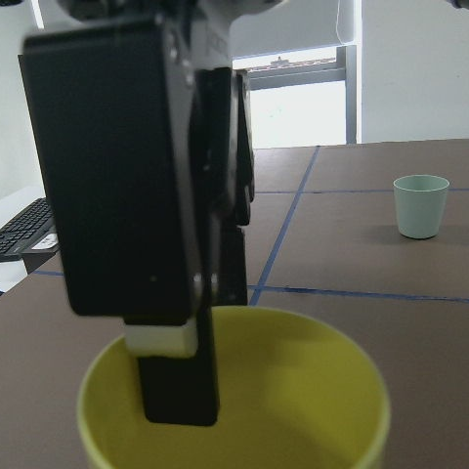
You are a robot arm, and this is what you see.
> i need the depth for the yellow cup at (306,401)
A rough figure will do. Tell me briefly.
I'd say 14 centimeters.
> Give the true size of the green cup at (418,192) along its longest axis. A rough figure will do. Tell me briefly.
I'd say 10 centimeters.
